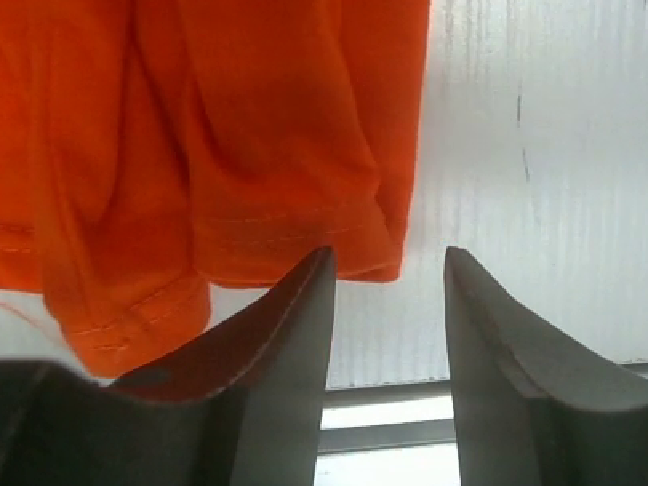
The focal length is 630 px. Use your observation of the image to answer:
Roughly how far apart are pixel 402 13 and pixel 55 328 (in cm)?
13.8

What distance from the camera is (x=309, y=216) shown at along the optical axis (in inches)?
6.61

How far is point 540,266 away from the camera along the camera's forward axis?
0.19m

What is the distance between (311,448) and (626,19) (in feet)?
0.47

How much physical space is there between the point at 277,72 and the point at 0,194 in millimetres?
82

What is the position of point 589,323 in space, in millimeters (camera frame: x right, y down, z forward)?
(89, 27, 203)

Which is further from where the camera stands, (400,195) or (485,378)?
(400,195)

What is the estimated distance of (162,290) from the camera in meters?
0.17

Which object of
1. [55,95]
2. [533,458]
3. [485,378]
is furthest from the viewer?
[55,95]

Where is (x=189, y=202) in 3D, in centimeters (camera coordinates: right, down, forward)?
(-3.5, -1.1, 16.8)

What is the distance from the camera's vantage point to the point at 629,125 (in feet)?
0.58

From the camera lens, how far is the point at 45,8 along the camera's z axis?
0.15 m

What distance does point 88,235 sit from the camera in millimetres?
158

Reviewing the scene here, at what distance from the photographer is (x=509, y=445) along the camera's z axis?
0.246 feet

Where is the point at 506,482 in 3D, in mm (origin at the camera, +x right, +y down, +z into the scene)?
(23, 30, 78)

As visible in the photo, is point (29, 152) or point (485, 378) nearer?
point (485, 378)

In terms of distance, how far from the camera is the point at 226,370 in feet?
0.26

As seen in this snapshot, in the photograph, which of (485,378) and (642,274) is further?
(642,274)

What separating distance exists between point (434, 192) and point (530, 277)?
0.143ft

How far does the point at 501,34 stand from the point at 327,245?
0.08 m

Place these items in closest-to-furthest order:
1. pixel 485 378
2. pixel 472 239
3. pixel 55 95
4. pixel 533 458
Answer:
pixel 533 458 → pixel 485 378 → pixel 55 95 → pixel 472 239

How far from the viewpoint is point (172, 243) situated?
16.7cm

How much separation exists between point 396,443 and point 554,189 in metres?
0.10
